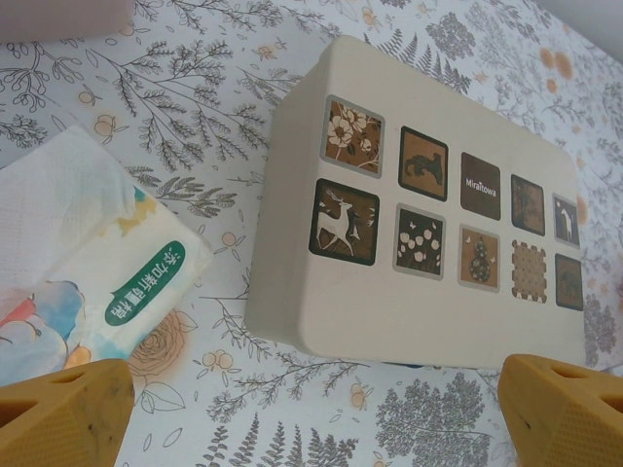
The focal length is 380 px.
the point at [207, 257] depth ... 196 mm
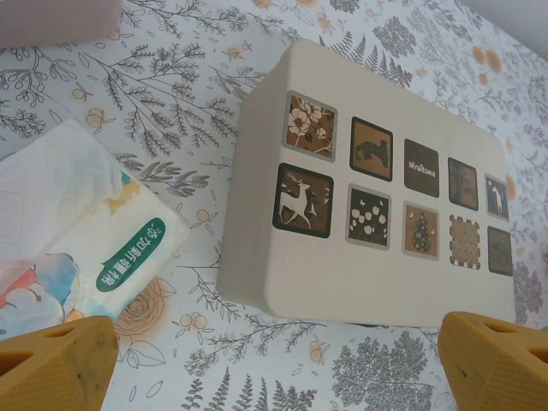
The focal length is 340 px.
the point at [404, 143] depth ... 252 mm
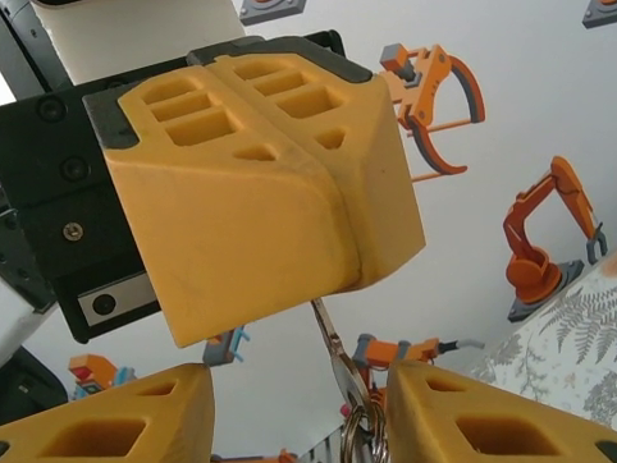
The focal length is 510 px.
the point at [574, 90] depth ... 632 mm
